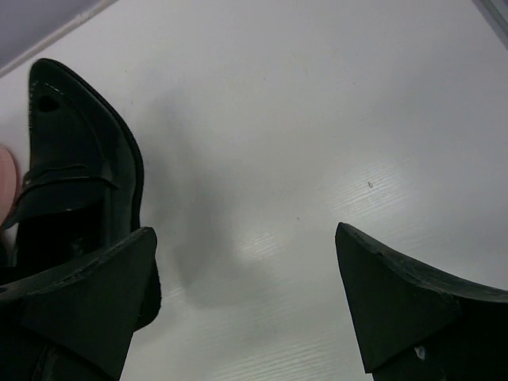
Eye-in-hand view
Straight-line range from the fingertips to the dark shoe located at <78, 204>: 18 centimeters.
